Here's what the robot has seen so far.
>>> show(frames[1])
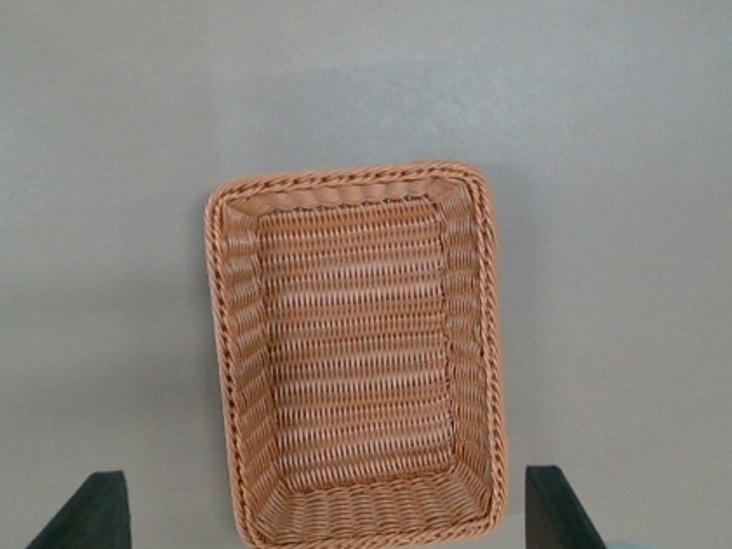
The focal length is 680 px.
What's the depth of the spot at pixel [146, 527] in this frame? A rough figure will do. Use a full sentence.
The spot at pixel [146, 527] sits 26in from the camera.
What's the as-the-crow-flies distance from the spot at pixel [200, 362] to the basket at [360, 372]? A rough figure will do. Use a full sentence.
The distance from the spot at pixel [200, 362] to the basket at [360, 372] is 6in.
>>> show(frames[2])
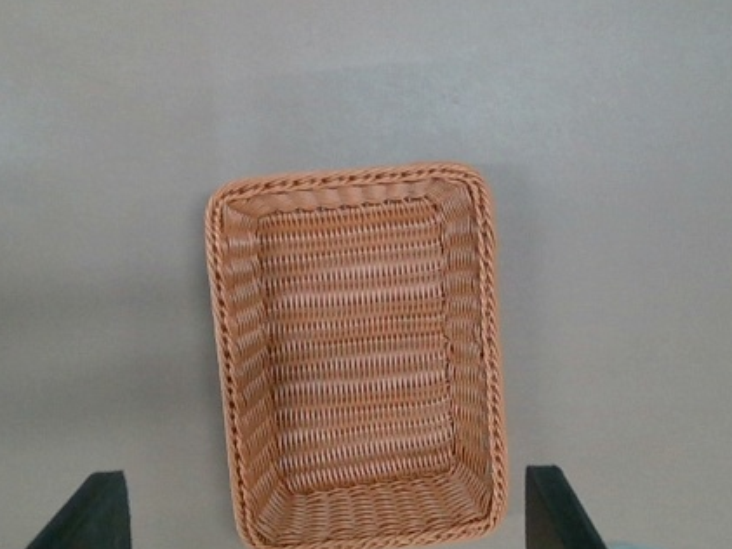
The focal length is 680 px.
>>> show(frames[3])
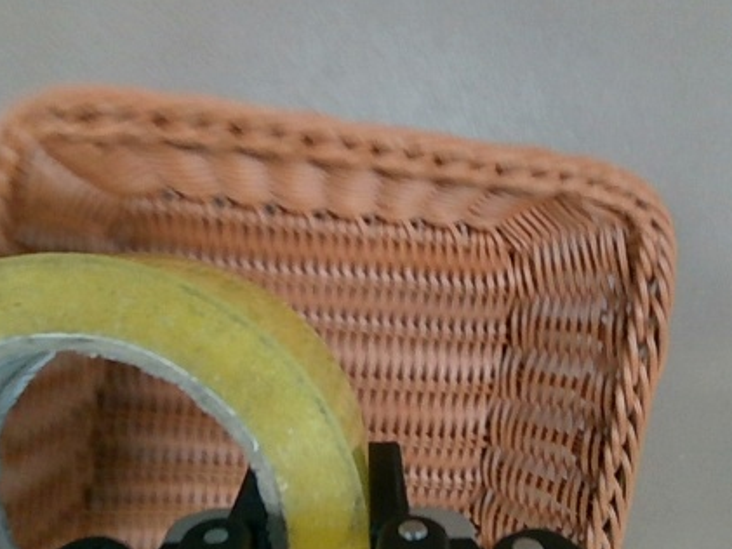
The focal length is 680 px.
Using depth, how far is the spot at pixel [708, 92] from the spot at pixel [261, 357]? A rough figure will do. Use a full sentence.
The distance from the spot at pixel [708, 92] to the spot at pixel [261, 357] is 11in.
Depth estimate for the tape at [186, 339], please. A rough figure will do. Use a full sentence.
The distance from the camera to the tape at [186, 339] is 5in.
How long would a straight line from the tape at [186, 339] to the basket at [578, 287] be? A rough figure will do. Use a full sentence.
From the tape at [186, 339] to the basket at [578, 287] it is 8in.
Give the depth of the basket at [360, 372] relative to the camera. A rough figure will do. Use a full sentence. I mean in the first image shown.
From where the picture was taken, the basket at [360, 372] is about 26in away.
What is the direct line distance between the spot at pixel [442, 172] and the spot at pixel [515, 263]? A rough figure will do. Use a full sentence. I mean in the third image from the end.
Measured point to point, the spot at pixel [442, 172] and the spot at pixel [515, 263] are 5in apart.
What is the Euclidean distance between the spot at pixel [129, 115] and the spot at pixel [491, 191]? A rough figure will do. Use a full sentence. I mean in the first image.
The actual distance between the spot at pixel [129, 115] and the spot at pixel [491, 191] is close to 13in.
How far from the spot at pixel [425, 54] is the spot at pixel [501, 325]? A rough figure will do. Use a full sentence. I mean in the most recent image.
The spot at pixel [425, 54] lies at a distance from the spot at pixel [501, 325] of about 5in.
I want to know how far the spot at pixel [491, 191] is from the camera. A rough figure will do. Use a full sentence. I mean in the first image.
Looking through the camera, the spot at pixel [491, 191] is about 25in away.
